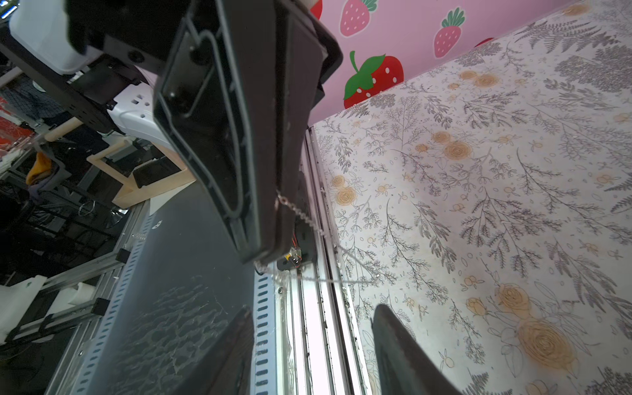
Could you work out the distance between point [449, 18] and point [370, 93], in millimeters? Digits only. 221
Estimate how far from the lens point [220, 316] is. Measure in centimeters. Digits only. 37.0
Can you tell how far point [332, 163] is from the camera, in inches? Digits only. 18.9
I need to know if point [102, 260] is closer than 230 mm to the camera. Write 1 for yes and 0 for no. 0
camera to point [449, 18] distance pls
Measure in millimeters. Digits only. 514
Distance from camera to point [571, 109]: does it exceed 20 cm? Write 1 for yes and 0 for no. 1
